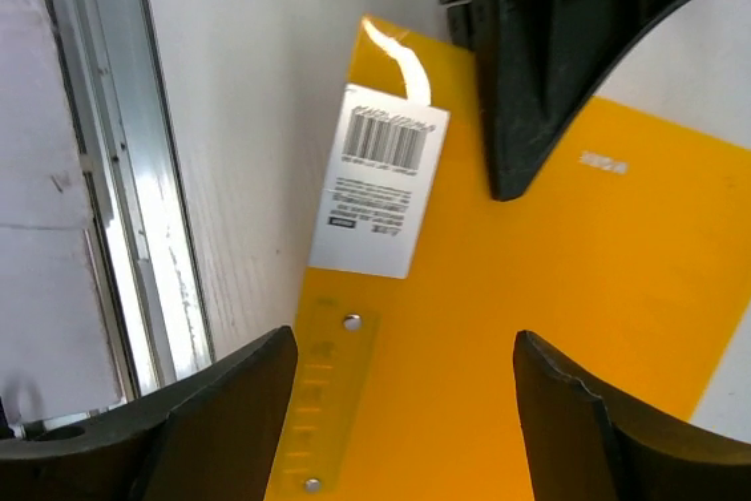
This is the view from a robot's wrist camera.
Prompt: Does the label measure less than 0.06 m from side to side?
(a) No
(b) Yes
Response: b

Prompt: What distance separates the folder from the camera?
(a) 0.88 m
(b) 1.66 m
(c) 0.46 m
(d) 0.24 m
Response: d

Prompt: how long is the thing, the label
(a) 0.18 m
(b) 0.28 m
(c) 0.07 m
(d) 0.11 m
Response: c

Prompt: Depth of the label from the viewer?
(a) 0.31 m
(b) 0.20 m
Response: b

